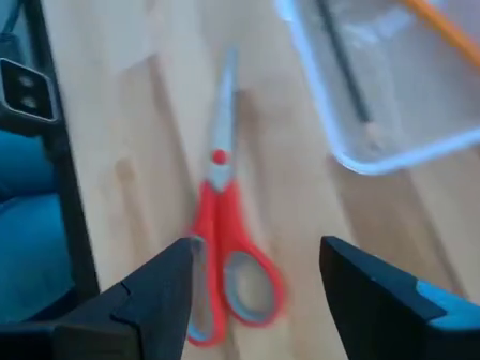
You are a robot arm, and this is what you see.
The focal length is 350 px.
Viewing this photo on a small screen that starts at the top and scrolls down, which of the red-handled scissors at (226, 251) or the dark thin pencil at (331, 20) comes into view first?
The dark thin pencil
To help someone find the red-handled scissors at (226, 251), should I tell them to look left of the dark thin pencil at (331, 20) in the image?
Yes
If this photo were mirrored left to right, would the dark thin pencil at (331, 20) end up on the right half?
No
